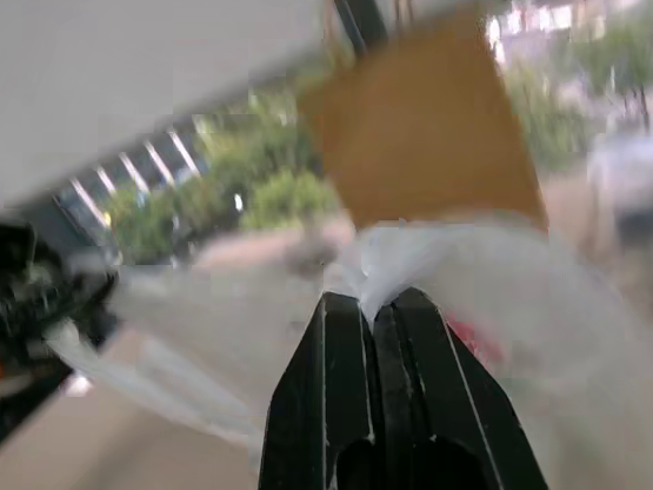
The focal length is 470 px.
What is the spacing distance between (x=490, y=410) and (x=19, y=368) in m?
0.32

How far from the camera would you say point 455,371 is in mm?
67

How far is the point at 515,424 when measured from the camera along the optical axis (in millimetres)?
62

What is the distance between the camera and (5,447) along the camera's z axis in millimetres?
671

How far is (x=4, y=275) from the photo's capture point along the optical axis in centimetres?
30.1

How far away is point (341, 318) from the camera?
7.7 centimetres

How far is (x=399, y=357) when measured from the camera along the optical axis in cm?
7.2

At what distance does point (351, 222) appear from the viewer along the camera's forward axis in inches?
19.10

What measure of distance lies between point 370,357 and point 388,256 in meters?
0.03

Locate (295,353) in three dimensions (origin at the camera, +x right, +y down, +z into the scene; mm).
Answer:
(-5, 17, 73)

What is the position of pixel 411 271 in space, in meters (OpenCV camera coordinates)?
(0.017, 0.005, 0.096)

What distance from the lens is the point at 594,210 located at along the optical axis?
458mm

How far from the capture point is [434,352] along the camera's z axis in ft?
0.23

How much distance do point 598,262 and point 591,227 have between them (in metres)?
0.05

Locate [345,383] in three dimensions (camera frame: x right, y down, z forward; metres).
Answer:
(0.003, 0.019, 0.064)

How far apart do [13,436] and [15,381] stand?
52.4cm

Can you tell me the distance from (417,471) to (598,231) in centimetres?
44.1
